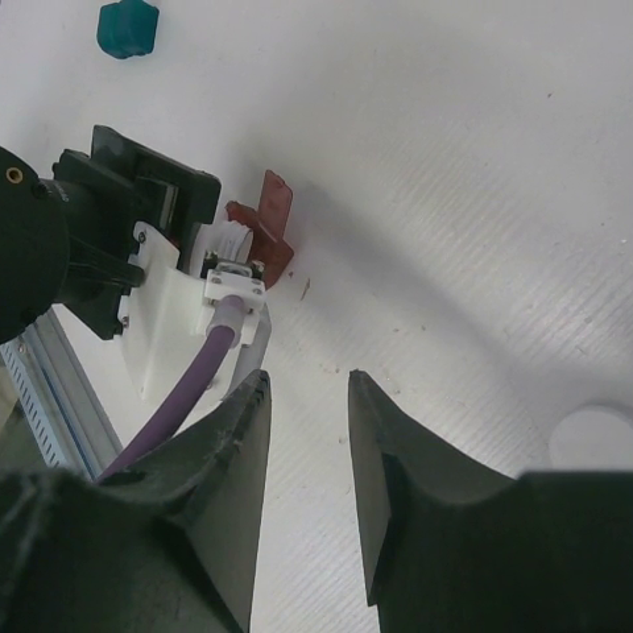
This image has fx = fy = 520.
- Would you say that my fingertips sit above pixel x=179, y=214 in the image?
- no
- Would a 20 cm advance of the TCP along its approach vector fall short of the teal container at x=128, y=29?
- yes
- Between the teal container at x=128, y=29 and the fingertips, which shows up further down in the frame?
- the fingertips
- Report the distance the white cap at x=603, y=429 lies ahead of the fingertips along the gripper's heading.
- about 2.7 cm
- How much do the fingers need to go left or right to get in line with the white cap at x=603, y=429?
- 13.1 cm right
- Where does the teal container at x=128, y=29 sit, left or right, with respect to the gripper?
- left
